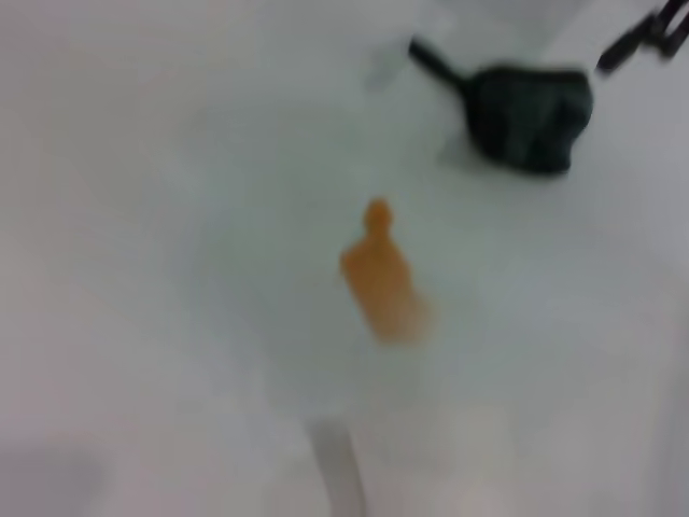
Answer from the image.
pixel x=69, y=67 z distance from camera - 355 mm
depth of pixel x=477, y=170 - 409 mm
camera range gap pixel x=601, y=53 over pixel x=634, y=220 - 71 mm
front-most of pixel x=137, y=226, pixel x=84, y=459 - pixel x=84, y=459
